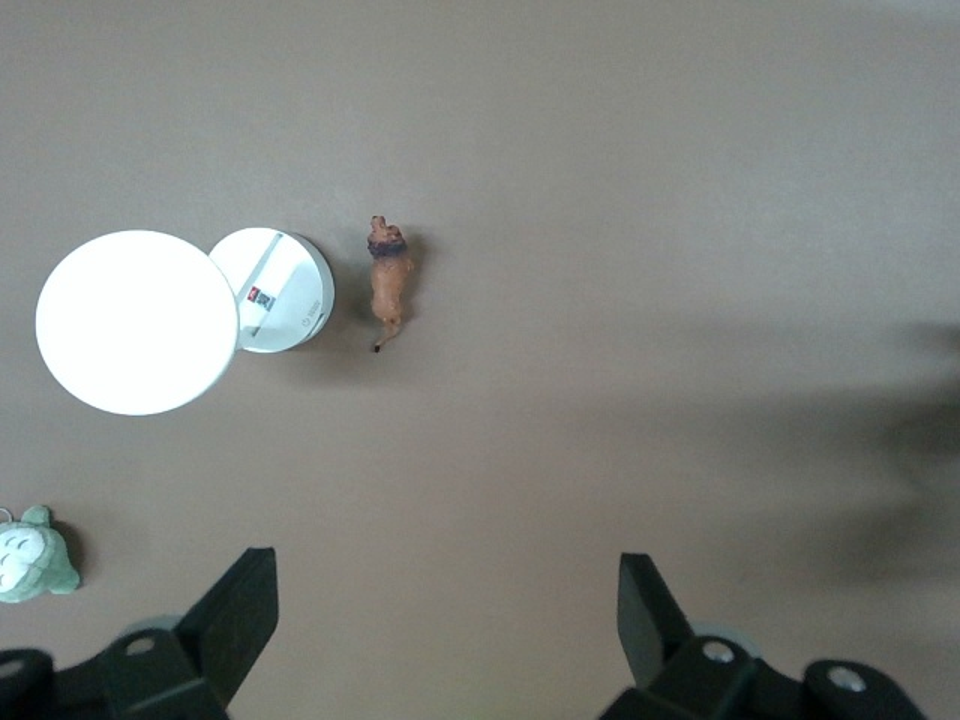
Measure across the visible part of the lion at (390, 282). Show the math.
True size ≈ 3.3 cm
Edge pixels: (371, 284), (407, 282)
Size in the image = √((407 - 371)² + (284 - 282)²) = 36 px
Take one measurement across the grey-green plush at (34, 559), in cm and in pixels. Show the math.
True size ≈ 9.1 cm
Edge pixels: (25, 510), (41, 594)
Size in the image = √((41 - 25)² + (594 - 510)²) = 86 px
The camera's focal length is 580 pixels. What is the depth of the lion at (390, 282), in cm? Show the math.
Distance from the camera = focal length · true size / size in the image = 580 · 3.3 / 36 = 53.2 cm
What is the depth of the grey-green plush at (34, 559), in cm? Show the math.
Distance from the camera = focal length · true size / size in the image = 580 · 9.1 / 86 = 61.4 cm
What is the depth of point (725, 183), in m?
0.549
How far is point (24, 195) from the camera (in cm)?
56.8
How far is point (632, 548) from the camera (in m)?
0.613
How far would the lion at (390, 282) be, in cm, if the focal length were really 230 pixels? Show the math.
Distance from the camera = focal length · true size / size in the image = 230 · 3.3 / 36 = 21.1 cm
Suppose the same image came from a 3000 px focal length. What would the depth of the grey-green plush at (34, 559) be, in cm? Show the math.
Distance from the camera = focal length · true size / size in the image = 3000 · 9.1 / 86 = 317.4 cm
